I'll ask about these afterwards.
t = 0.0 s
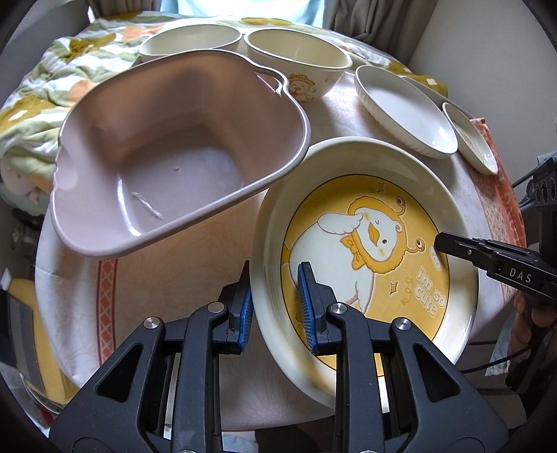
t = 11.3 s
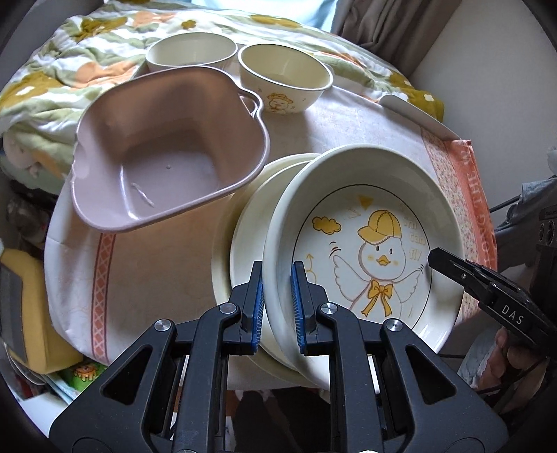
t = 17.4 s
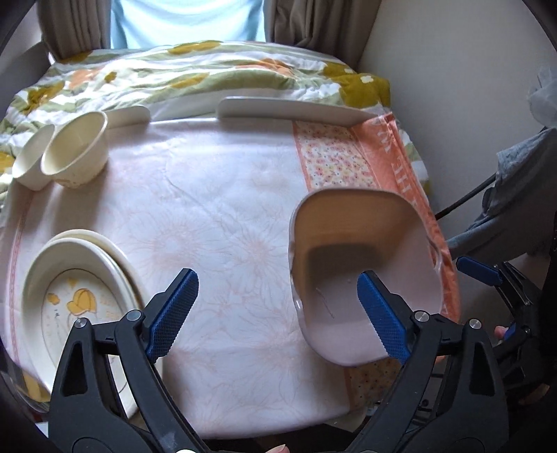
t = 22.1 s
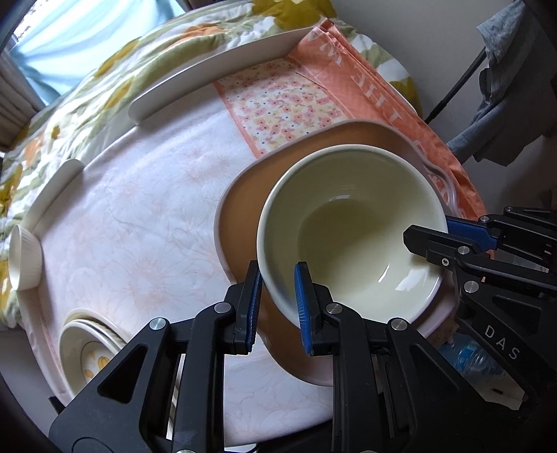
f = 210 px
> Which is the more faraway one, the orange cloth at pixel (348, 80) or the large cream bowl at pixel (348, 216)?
the orange cloth
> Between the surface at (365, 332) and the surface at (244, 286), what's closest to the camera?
the surface at (365, 332)
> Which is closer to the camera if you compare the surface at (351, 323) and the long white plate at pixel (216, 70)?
the surface at (351, 323)
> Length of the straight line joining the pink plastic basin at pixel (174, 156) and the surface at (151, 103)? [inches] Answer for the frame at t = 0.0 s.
2.1 inches
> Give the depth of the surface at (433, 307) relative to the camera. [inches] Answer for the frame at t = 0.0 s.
5.2 inches
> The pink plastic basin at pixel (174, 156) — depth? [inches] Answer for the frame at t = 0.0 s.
6.2 inches
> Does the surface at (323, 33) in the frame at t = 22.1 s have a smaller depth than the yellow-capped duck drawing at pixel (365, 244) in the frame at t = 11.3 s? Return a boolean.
false
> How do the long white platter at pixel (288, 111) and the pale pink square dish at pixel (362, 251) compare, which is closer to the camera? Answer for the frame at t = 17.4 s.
the pale pink square dish
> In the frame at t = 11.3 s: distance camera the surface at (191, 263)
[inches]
6.4 inches
